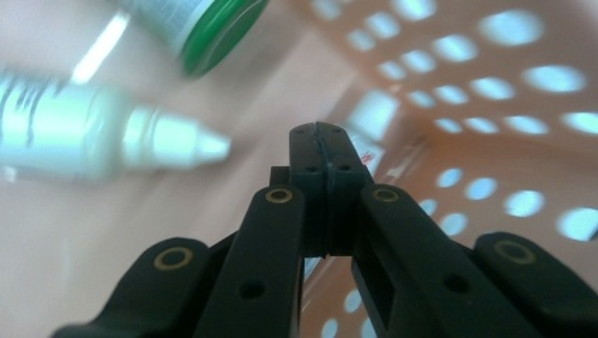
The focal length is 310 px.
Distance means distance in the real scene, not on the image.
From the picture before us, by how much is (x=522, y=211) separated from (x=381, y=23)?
66 millimetres

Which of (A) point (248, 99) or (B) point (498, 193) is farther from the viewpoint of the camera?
(A) point (248, 99)

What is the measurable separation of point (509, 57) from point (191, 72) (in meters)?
0.086

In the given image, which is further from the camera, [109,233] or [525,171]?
[109,233]

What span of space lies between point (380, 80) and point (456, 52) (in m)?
0.042

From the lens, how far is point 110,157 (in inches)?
3.59

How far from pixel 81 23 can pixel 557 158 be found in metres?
0.154

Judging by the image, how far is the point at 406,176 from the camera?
5.25 inches

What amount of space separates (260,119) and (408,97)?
0.187ft

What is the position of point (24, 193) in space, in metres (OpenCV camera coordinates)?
(-0.100, 0.009, 0.110)

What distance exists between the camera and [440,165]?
0.396 feet

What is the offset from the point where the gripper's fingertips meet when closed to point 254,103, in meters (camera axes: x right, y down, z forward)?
(-0.022, -0.021, 0.012)

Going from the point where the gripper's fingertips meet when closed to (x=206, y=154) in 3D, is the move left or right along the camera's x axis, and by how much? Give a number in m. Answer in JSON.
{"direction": "left", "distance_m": 0.035}

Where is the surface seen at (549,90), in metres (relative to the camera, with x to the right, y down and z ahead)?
(0.055, -0.017, 0.067)

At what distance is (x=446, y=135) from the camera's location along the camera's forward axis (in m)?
0.118

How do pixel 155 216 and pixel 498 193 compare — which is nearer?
pixel 498 193

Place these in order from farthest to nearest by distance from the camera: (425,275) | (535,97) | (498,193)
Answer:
(498,193)
(535,97)
(425,275)

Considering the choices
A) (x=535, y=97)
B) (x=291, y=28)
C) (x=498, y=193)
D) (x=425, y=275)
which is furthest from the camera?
(x=291, y=28)

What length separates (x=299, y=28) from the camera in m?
0.116

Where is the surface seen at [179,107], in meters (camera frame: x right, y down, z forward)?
(-0.045, -0.023, 0.115)

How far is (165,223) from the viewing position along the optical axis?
122 millimetres

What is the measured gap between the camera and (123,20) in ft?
0.348

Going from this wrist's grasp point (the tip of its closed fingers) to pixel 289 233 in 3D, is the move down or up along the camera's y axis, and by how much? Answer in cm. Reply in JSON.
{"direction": "down", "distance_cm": 1.7}

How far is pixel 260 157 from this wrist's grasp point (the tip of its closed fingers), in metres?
0.026

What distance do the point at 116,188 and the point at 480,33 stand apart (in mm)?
126

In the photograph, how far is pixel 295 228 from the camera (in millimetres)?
62

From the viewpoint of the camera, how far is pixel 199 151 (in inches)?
3.87
